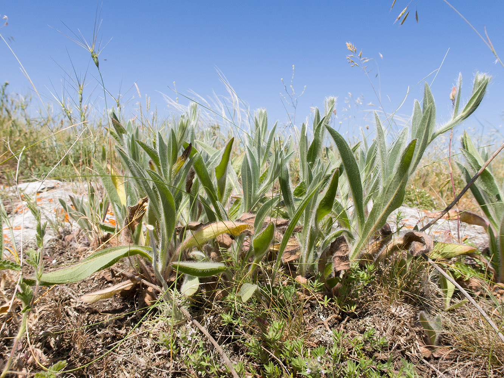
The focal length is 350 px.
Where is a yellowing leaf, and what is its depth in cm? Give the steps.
Location: (214, 232)
Edges: (180, 246), (250, 225)
Apparent span = sqrt((250 - 180)**2 + (246 - 225)**2) = 73 px
Actual span ~ 8.3 cm
Distance from the camera = focal length * actual span / apparent span = 350 * 8.3 / 73 = 39.8 cm
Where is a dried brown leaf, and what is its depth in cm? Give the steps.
Location: (408, 245)
Edges: (376, 257), (432, 239)
Apparent span = sqrt((432 - 376)**2 + (257 - 239)**2) = 59 px
Actual span ~ 6.4 cm
Distance from the camera = focal length * actual span / apparent span = 350 * 6.4 / 59 = 38.0 cm
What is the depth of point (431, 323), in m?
0.374
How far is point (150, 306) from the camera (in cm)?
39.2
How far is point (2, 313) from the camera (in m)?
0.350
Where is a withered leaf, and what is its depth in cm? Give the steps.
Location: (462, 217)
Edges: (426, 214), (488, 222)
Apparent span = sqrt((488 - 426)**2 + (222 - 214)**2) = 63 px
Actual span ~ 8.9 cm
Distance from the camera = focal length * actual span / apparent span = 350 * 8.9 / 63 = 49.4 cm
